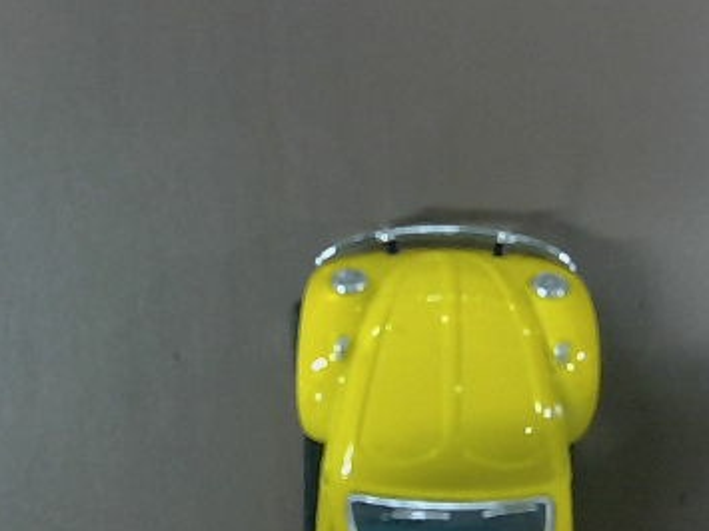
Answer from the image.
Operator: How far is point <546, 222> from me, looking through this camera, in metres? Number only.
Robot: 0.160
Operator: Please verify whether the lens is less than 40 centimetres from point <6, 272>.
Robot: Yes.
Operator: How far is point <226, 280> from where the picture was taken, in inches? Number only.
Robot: 6.4
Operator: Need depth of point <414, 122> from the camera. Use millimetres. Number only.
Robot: 159
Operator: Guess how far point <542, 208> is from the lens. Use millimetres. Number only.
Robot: 160
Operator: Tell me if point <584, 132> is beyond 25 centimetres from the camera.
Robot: No.
